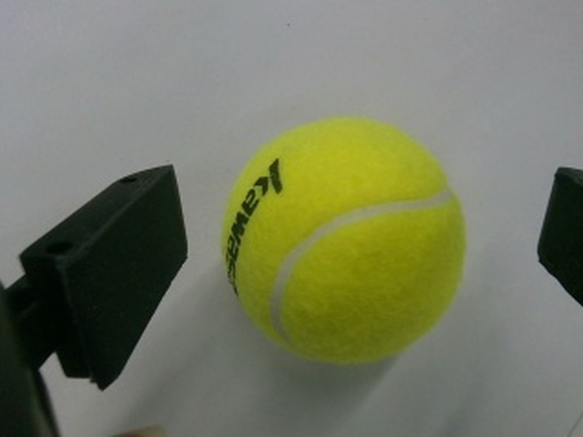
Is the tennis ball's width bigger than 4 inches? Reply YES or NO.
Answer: NO
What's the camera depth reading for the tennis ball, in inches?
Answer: about 3 inches
